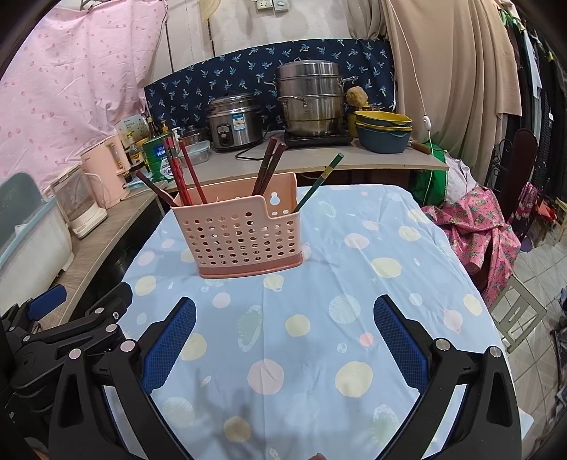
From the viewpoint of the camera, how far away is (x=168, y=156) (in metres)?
0.299

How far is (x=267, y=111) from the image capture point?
3.528 ft

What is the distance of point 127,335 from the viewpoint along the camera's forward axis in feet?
0.892

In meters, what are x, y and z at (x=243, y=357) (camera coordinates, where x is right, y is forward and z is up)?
(-0.053, 0.252, -0.156)

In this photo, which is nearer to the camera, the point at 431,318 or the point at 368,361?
the point at 368,361

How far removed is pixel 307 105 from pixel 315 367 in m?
0.825

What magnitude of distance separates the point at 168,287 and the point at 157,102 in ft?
4.085

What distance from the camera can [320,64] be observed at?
0.627 m

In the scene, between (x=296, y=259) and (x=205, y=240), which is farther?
(x=296, y=259)

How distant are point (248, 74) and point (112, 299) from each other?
3.978 feet

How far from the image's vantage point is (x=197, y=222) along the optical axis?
0.299 m

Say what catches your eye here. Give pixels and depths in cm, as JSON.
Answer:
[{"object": "rice cooker", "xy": [234, 121], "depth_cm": 83.9}, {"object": "steel steamer pot", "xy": [311, 99], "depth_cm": 70.4}, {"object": "green chopstick", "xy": [318, 184], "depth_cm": 27.0}]

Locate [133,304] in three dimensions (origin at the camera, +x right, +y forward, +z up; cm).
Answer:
(-28.0, 32.3, -12.4)

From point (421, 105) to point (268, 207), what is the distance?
108.6 centimetres

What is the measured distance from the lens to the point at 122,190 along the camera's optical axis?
2.093ft

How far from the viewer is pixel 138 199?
0.615 meters

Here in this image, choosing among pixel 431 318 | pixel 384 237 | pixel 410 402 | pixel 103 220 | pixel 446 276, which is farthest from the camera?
pixel 103 220

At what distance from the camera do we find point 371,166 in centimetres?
66.2
